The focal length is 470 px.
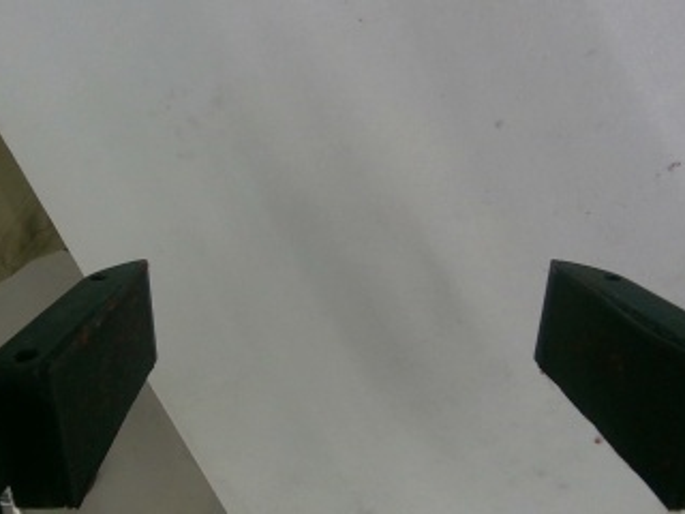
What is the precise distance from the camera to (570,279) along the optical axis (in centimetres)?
9.1

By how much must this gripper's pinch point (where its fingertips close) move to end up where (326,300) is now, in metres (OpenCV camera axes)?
(-0.005, 0.010, 0.061)

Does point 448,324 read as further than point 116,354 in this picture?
Yes

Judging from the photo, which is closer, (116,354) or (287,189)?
(116,354)

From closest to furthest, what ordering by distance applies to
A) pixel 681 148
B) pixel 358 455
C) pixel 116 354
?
pixel 116 354 < pixel 681 148 < pixel 358 455

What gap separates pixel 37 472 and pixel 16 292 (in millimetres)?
981

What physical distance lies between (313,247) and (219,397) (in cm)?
7.1

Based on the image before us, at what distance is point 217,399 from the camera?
182 millimetres

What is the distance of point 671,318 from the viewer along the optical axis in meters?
0.08

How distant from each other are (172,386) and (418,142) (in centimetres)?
13.3

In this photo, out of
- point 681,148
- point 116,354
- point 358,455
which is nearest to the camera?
point 116,354

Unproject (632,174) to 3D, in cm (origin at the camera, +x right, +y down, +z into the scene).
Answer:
(9.5, -2.7, 16.1)

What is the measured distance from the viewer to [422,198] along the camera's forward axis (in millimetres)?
166

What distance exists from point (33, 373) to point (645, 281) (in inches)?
7.03

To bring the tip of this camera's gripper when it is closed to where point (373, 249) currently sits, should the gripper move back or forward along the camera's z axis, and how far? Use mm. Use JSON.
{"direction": "forward", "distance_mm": 57}

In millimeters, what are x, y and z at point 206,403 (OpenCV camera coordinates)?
(-55, 59, 182)

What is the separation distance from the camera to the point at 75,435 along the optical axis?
0.07m

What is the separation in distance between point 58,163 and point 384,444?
167 millimetres

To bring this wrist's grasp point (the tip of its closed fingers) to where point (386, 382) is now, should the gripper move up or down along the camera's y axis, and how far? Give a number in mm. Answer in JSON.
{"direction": "down", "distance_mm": 41}

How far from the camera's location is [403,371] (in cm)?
17.5

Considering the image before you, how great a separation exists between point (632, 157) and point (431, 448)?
0.12m

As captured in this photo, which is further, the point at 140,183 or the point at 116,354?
the point at 140,183

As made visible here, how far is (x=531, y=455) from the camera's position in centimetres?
17.6

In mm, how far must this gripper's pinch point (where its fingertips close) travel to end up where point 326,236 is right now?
60

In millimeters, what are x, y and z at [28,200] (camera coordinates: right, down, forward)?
(-212, -38, 296)

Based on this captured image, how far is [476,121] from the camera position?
16.2 centimetres

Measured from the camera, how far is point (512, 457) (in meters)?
0.18
